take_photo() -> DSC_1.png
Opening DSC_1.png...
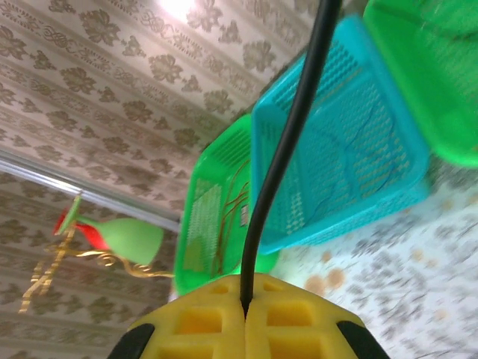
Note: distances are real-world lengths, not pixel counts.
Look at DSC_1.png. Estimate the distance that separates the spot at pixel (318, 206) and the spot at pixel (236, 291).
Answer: roughly 0.448 m
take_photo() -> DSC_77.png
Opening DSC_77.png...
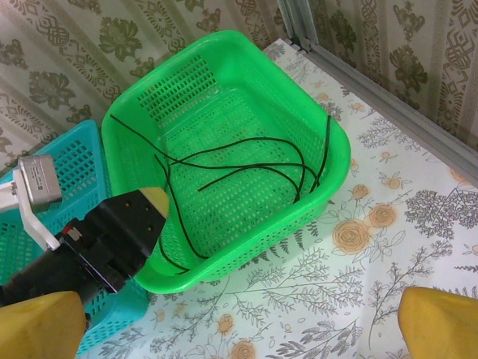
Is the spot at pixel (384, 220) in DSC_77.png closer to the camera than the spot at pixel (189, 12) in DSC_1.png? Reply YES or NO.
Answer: YES
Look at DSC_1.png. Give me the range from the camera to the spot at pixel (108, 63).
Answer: roughly 0.596 m
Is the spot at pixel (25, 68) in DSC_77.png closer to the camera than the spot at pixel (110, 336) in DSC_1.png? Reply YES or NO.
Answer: YES
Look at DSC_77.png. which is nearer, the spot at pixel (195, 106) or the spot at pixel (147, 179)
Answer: the spot at pixel (147, 179)
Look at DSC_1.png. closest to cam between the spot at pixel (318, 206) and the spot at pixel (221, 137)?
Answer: the spot at pixel (318, 206)
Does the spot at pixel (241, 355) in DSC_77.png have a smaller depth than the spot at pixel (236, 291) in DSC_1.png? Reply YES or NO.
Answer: NO
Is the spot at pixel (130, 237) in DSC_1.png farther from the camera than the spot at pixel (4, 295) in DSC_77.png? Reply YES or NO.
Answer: YES
